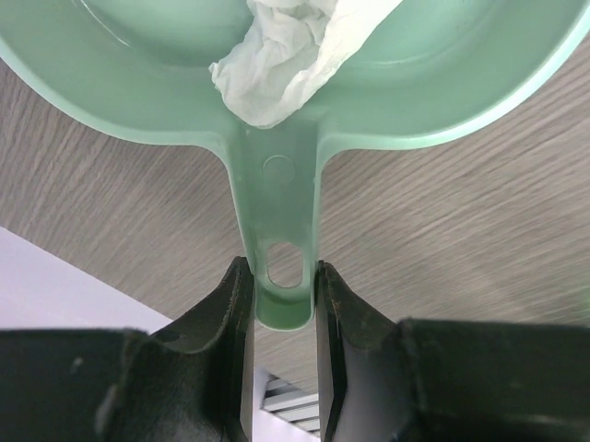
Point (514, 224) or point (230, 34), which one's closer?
point (230, 34)
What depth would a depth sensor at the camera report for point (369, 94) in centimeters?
11.2
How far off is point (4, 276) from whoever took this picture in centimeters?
28.5
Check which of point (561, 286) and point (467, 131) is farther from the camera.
point (561, 286)
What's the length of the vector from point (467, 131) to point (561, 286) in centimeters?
14.8
